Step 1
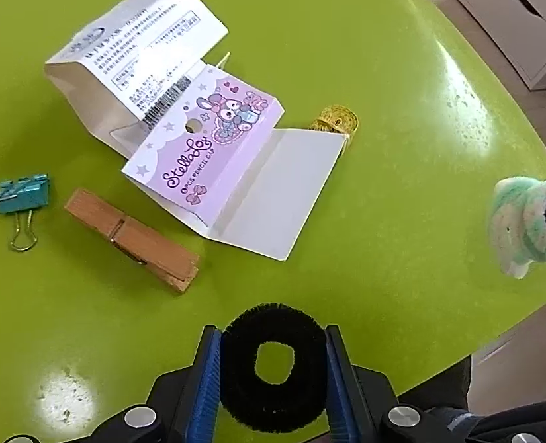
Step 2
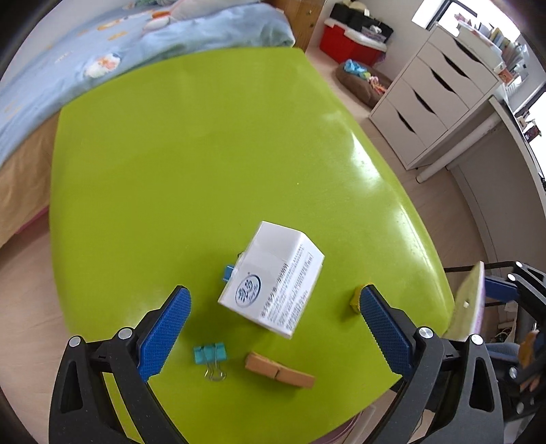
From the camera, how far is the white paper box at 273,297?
approx. 11.9 cm

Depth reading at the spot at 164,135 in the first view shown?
approx. 15.4 cm

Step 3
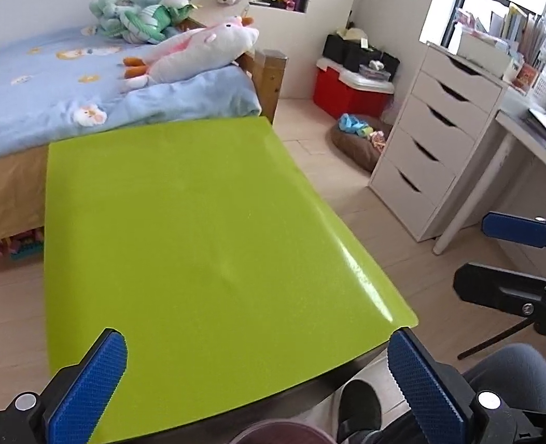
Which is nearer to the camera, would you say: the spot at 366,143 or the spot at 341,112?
the spot at 366,143

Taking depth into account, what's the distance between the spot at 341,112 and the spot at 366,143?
approx. 39.4 cm

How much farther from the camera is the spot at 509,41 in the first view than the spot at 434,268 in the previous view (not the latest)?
60.8 cm

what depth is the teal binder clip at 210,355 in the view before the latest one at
approx. 13.6 cm

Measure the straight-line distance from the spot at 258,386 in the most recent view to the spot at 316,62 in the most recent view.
approx. 195.3 cm

